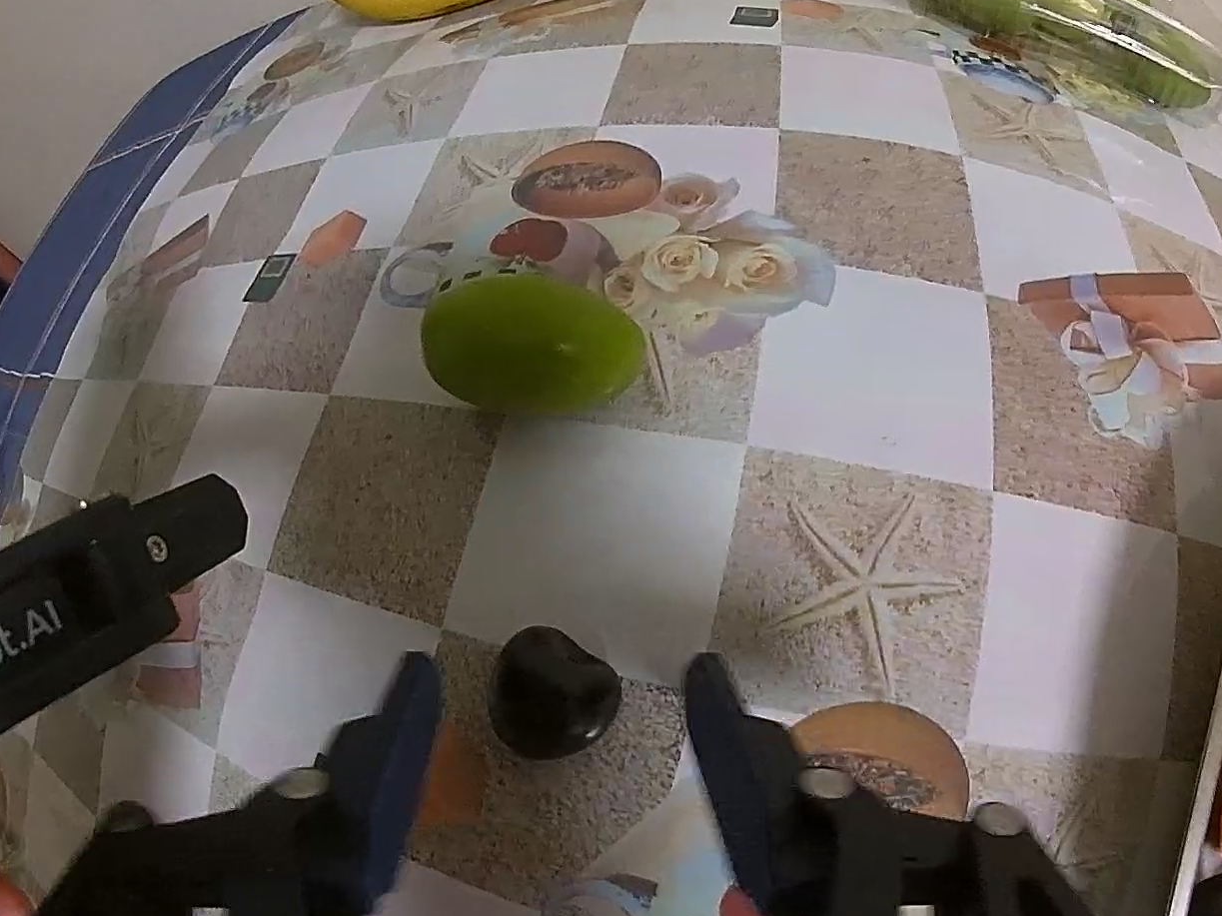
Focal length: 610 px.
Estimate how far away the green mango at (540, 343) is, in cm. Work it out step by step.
Actual size ≈ 5.6 cm
Edges: (421, 343), (643, 343)
Size in pixels = 643 − 421 = 222 px
Depth = focal length × actual size / size in pixels = 610 × 5.6 / 222 = 15.4 cm
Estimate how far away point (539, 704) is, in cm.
12.3
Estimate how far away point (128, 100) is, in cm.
47.0
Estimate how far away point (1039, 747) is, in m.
0.104
